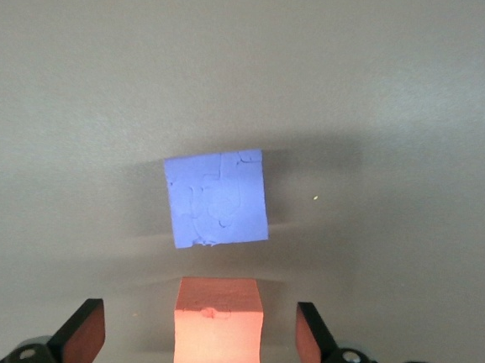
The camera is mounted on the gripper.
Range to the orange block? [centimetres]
22.4 cm.
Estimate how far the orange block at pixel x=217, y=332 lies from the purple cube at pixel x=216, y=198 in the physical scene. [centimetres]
9.4 cm.
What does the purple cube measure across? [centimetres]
6.1 cm.
